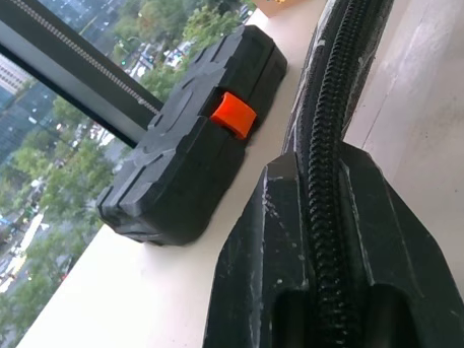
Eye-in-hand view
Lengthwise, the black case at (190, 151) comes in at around 20.8 cm.
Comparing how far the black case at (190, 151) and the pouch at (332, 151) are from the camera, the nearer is the pouch.
